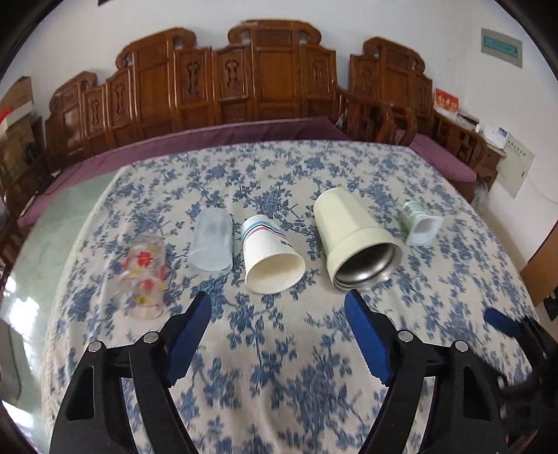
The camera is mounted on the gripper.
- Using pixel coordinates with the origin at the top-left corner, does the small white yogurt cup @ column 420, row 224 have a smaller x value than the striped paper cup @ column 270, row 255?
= no
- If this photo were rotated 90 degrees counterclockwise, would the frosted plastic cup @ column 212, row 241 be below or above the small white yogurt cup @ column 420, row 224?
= below
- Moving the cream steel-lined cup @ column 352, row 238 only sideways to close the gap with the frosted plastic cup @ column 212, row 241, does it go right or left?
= left
